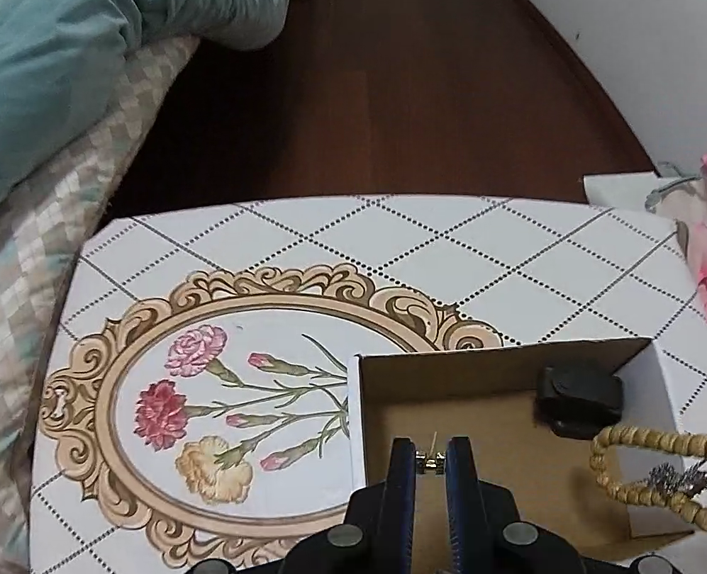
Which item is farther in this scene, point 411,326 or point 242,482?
point 411,326

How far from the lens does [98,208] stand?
42.4 centimetres

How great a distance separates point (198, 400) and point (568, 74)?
158.1 centimetres

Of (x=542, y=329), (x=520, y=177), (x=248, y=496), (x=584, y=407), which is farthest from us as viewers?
(x=520, y=177)

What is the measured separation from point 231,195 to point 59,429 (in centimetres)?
79.4

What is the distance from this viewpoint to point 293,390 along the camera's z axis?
27.7 centimetres

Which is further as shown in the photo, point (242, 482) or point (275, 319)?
point (275, 319)

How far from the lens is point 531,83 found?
4.079ft

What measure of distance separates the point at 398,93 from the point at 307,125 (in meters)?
0.291

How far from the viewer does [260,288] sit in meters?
0.320

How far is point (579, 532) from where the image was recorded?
0.211m

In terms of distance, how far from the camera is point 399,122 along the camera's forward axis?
43.68 inches

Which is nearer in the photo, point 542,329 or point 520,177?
point 542,329

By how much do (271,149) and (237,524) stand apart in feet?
3.221

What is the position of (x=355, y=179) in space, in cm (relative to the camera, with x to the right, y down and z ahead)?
(0.0, -25.1, 99.9)

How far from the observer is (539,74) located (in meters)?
1.281

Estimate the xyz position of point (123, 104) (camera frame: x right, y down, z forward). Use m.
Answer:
(-0.316, -0.249, 0.492)

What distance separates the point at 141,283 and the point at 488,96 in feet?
3.871

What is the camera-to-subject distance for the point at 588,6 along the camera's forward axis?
110.5cm

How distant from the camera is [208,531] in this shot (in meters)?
0.230

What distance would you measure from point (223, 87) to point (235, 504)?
1318 mm

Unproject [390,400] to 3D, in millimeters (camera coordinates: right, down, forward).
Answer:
(22, 70, 262)

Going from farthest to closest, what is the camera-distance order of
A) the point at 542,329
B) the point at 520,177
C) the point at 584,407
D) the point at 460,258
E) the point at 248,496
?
the point at 520,177 > the point at 460,258 > the point at 542,329 > the point at 248,496 > the point at 584,407
